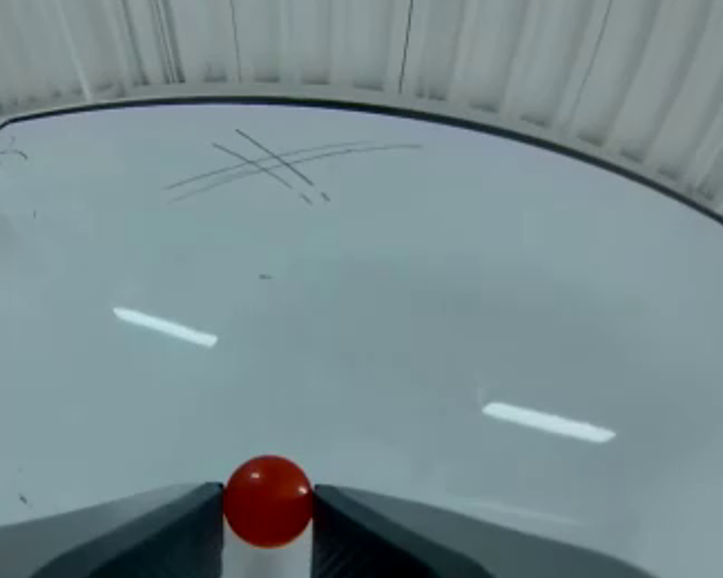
dist the whiteboard at <405, 306> to the point at <155, 329> (inches) ... 5.5
the round red magnet at <271, 501> distance from the point at <413, 39> (inches) ... 66.4
depth at the round red magnet at <271, 501> (inches) ... 3.6
the whiteboard at <405, 306> observed depth (inches) ... 7.5
the point at <155, 329> z distance from camera (inches) ... 6.2
the point at <449, 498> observed depth (inches) ... 5.0
the point at <7, 59> depth estimate (inches) ... 44.4
